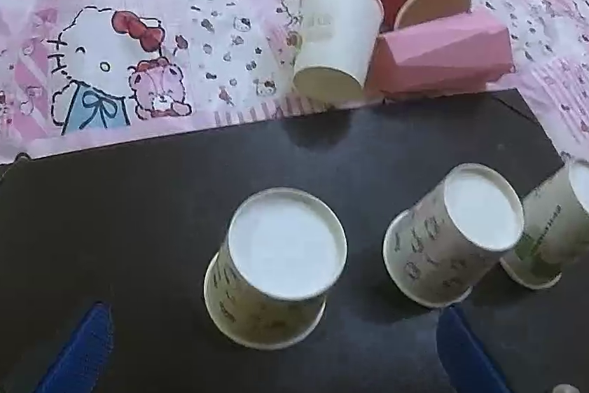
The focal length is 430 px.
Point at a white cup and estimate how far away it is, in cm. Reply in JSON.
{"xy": [342, 12], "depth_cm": 30.0}
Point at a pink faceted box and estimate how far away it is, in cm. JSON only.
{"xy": [459, 51], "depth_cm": 32.3}
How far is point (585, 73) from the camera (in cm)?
38.9
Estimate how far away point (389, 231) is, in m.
0.279
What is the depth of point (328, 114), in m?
0.326
